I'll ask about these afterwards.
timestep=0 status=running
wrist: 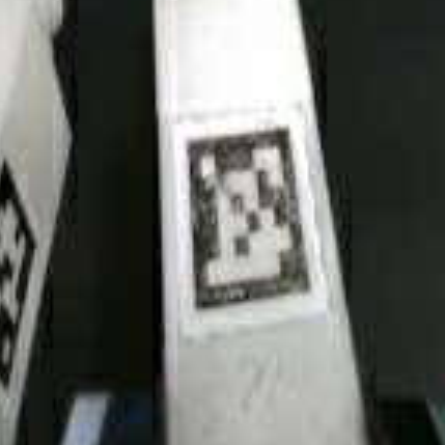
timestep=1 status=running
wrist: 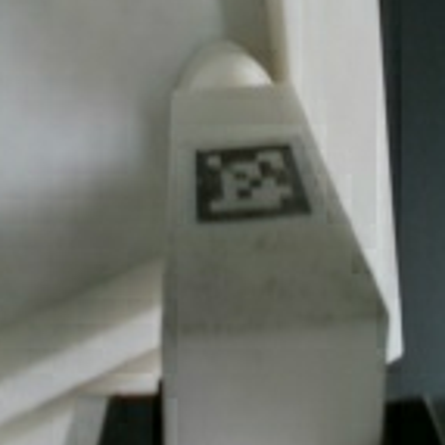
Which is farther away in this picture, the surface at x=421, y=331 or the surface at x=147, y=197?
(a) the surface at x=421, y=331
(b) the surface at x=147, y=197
(a) the surface at x=421, y=331
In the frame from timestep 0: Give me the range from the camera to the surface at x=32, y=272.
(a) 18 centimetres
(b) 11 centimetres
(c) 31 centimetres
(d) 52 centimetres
(b) 11 centimetres
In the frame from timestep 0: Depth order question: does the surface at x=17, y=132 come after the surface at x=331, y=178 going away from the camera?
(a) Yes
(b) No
(b) No
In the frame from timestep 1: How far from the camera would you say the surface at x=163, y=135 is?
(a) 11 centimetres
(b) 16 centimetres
(b) 16 centimetres
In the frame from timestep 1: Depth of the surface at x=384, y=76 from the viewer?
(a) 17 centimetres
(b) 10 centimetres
(a) 17 centimetres
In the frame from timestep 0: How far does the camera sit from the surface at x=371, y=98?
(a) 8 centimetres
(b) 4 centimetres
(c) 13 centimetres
(c) 13 centimetres
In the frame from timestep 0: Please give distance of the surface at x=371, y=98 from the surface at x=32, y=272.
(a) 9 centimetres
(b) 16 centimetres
(a) 9 centimetres
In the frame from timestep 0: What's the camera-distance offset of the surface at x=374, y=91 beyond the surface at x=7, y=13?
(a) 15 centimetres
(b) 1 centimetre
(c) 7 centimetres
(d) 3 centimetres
(d) 3 centimetres
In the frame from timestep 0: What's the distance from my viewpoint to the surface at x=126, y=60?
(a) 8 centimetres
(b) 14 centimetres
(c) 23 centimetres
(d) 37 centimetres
(b) 14 centimetres
